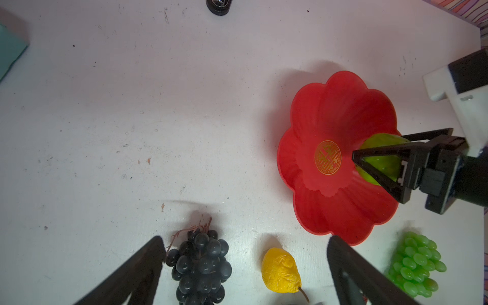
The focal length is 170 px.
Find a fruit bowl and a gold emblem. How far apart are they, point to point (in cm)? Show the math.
Fruit bowl: at (339, 112), depth ≈ 31.8 cm
Gold emblem: at (328, 157), depth ≈ 31.8 cm
Difference across the image ≈ 8.1 cm
Depth difference = 31.8 − 31.8 = 0.0 cm
Straight-line distance = √(difference across the image² + depth difference²) = √(8.1² + 0.0²) = 8.1 cm
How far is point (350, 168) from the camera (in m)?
0.331
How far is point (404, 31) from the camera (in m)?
0.392
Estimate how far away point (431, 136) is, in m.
0.233
